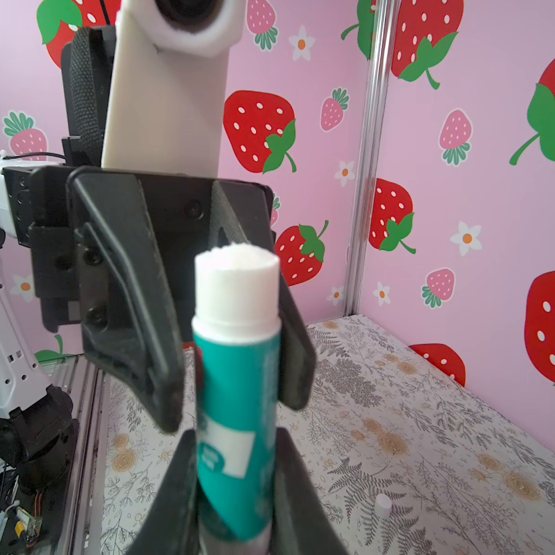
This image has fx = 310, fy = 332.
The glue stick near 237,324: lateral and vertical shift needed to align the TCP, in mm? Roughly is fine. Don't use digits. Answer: right by zero millimetres, then up by forty-nine millimetres
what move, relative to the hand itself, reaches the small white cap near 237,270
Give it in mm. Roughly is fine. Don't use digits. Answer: right by zero millimetres, then up by fifty-nine millimetres, then back by five millimetres
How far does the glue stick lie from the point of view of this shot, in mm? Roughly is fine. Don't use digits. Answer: sixty-six millimetres
